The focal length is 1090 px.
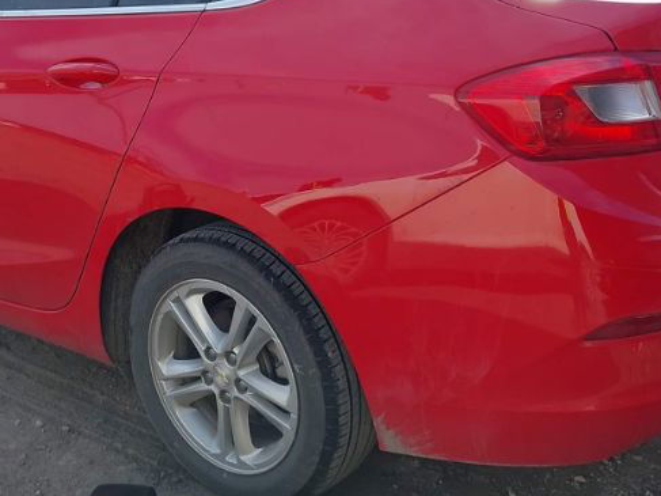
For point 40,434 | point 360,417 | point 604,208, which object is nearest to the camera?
point 604,208

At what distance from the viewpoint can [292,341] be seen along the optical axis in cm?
265

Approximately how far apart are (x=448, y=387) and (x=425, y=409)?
0.30 ft

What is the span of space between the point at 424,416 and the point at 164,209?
84cm

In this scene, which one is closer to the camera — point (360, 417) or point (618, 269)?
point (618, 269)

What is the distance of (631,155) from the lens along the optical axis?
230 cm

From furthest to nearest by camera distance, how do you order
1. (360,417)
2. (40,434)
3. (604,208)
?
(40,434) → (360,417) → (604,208)

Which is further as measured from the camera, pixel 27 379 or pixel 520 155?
pixel 27 379

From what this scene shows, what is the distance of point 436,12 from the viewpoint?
2.41 m

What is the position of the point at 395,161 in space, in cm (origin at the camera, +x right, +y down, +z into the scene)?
(14, -19, 239)

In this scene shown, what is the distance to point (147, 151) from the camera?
275 centimetres

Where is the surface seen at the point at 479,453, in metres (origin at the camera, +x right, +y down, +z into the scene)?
(0.33, 0.46, 2.55)

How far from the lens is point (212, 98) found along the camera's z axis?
2643 mm

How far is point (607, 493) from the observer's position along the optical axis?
3040 mm

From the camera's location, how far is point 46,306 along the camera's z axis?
3206 mm

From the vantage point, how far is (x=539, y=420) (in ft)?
8.01

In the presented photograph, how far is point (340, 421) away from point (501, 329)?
511mm

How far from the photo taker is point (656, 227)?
7.60 ft

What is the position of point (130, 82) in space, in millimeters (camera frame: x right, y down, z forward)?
(-518, -430, 2792)

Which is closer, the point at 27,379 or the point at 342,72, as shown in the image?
the point at 342,72

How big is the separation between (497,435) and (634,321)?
40cm

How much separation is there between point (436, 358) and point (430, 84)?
23.7 inches

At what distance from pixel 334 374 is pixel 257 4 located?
91 cm
